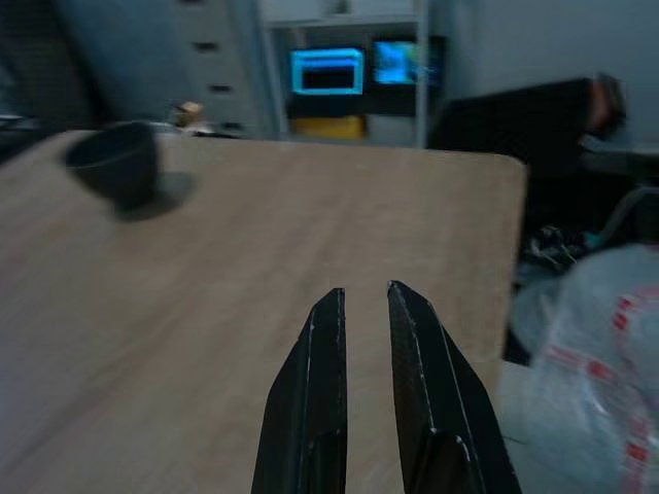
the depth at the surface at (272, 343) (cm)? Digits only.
31.5

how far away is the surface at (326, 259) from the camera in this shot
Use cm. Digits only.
37.3

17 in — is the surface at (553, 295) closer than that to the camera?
No

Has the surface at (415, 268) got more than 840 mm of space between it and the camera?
No

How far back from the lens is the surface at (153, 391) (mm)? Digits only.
302

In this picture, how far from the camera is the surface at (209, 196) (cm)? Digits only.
48.2

